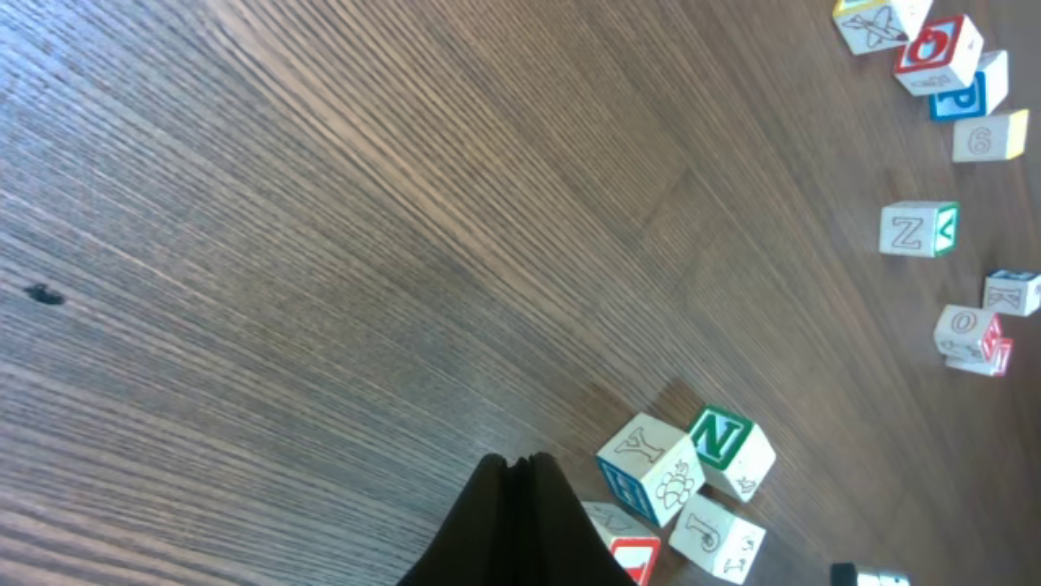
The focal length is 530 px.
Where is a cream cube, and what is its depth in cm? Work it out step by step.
Location: (648, 456)
Edges: (618, 432), (686, 500)
Span in the image = sqrt((686 - 618)^2 + (500 - 432)^2) = 96 px
Actual span: about 3.9 cm
Distance from the camera = focal length * actual span / span in the image = 530 * 3.9 / 96 = 21.5 cm
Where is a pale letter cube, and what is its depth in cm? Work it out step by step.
Location: (736, 453)
Edges: (690, 432), (767, 471)
Span in the image = sqrt((767 - 690)^2 + (471 - 432)^2) = 86 px
Actual span: about 4.0 cm
Distance from the camera = focal length * actual span / span in the image = 530 * 4.0 / 86 = 24.7 cm
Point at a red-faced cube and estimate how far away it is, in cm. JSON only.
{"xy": [937, 62], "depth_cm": 29.6}
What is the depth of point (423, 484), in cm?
19.1
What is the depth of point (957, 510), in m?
0.501
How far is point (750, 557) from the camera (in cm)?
26.1
